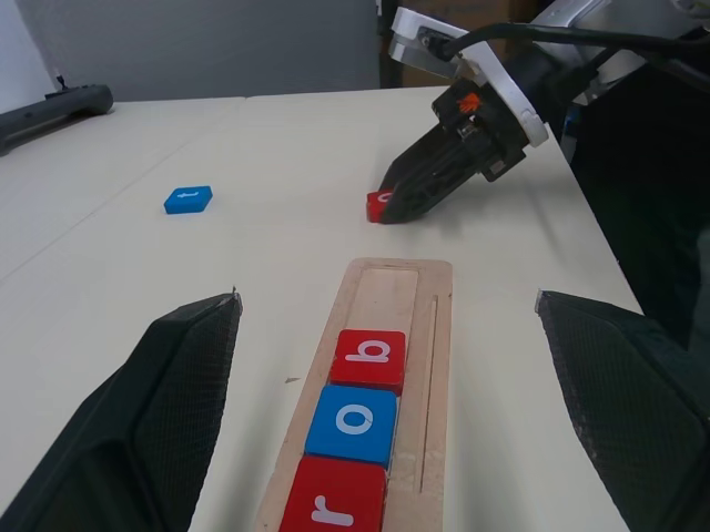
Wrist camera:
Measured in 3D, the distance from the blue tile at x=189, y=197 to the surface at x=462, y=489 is 275 millimeters.
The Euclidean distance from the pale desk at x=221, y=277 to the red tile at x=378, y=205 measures 109 millimeters.
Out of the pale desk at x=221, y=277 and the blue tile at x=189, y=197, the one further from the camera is the blue tile.
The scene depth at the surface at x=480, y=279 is 233 millimeters.
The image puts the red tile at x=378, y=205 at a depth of 286 millimeters.
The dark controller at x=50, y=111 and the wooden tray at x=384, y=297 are 565 millimeters apart.
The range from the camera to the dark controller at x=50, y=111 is 549 millimeters.
